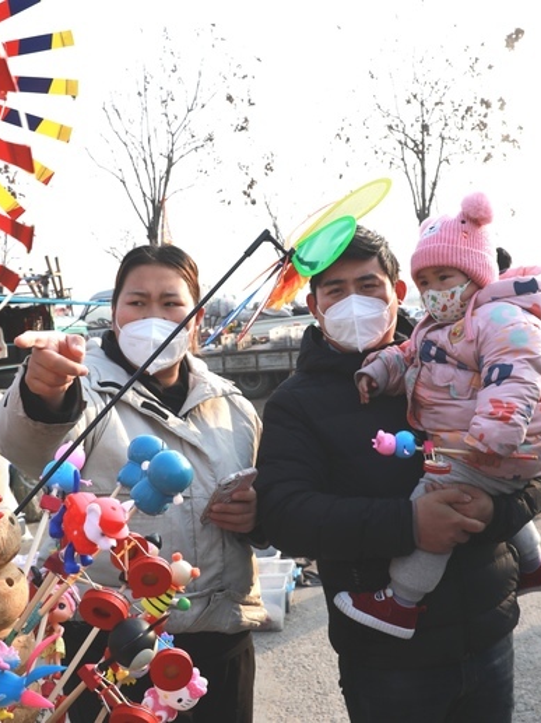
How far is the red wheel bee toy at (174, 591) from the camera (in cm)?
108.2
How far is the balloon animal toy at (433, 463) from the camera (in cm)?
150.9
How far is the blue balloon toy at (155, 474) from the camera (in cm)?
112.5
